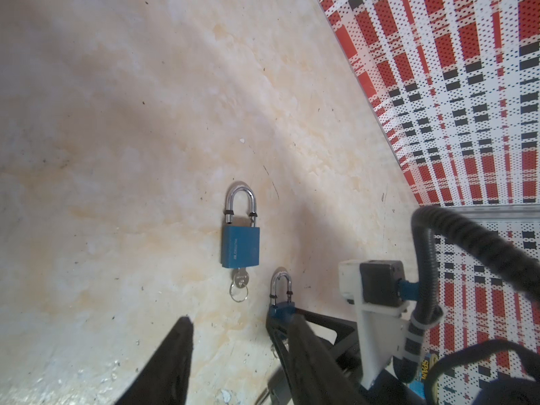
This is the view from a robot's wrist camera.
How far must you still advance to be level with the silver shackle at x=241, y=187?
169mm.
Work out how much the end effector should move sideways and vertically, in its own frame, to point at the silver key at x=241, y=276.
Right by 3mm, down by 85mm.
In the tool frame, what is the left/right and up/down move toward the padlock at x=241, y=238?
Right by 3mm, down by 47mm.
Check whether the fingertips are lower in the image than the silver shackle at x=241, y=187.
Yes.
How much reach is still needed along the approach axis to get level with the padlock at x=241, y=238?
128mm.
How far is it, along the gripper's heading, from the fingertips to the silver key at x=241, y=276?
119mm.
